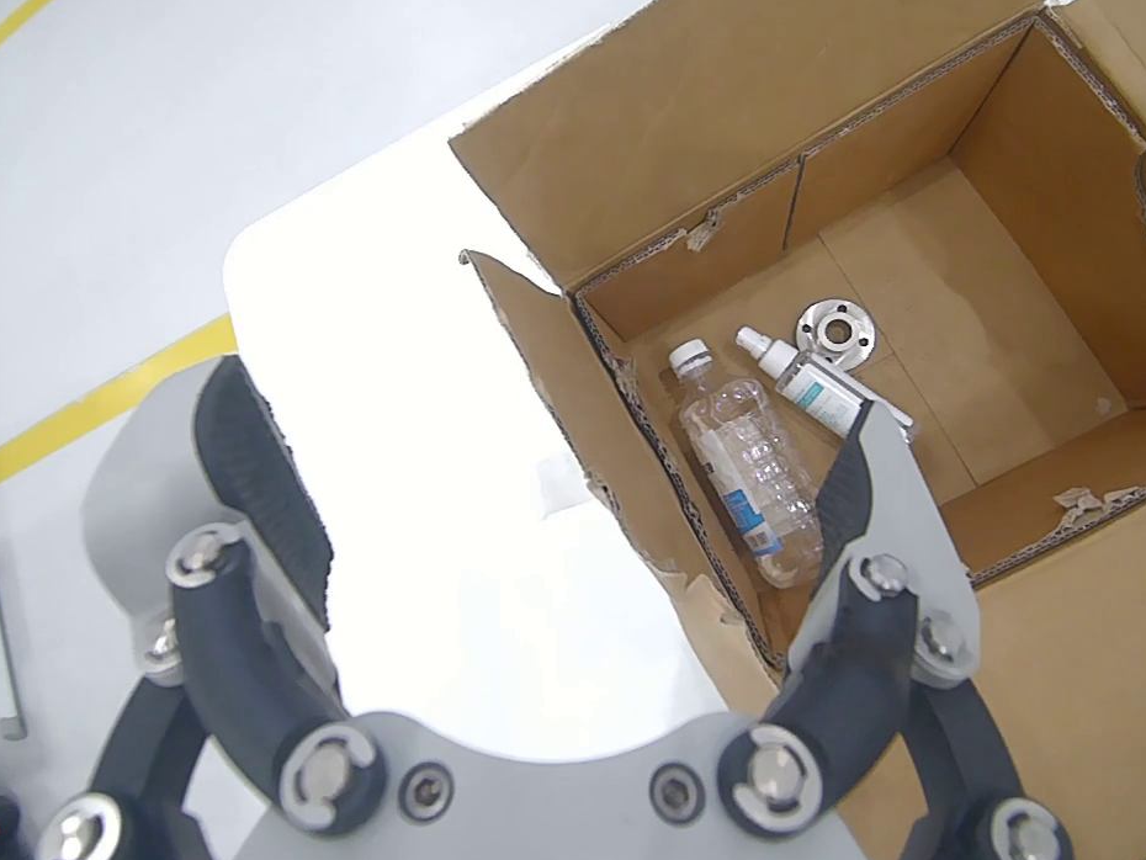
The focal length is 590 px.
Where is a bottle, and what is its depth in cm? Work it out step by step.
Position in the image: (757, 473)
Endpoints: (712, 482), (789, 443)
Span in pixels = sqrt((789 - 712)^2 + (482 - 443)^2) = 86 px
True span: about 6.0 cm
Distance = focal length * true span / span in pixels = 590 * 6.0 / 86 = 41.2 cm
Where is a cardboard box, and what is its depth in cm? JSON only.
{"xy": [1097, 221], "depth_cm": 34.0}
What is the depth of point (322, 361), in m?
0.576
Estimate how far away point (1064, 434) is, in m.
0.401
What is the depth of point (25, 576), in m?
1.446
